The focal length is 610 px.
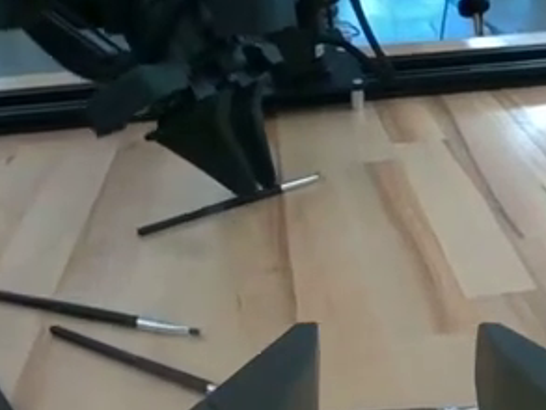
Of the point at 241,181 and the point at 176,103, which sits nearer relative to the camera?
the point at 176,103

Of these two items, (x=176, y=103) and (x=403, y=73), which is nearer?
(x=176, y=103)

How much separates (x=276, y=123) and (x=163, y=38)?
194mm

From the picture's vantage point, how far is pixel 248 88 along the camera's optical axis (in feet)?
1.37

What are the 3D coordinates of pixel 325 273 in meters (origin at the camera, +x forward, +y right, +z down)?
(0.351, 0.031, 0.040)

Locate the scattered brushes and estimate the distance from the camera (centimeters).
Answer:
(88,312), 34.2 centimeters

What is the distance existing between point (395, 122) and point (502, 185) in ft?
0.45

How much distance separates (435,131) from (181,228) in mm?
232

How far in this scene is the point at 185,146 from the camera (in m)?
0.40

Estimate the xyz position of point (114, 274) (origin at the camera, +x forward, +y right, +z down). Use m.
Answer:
(0.373, -0.093, 0.042)

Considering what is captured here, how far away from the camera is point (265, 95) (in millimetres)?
568

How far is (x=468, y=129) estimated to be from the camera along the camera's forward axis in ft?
1.65

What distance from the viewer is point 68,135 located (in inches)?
22.37

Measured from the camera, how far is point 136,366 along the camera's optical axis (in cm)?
30.1

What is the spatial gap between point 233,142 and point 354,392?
198mm

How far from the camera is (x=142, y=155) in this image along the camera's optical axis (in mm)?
518

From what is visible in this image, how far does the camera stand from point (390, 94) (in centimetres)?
57.5

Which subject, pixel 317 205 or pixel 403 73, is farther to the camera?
pixel 403 73
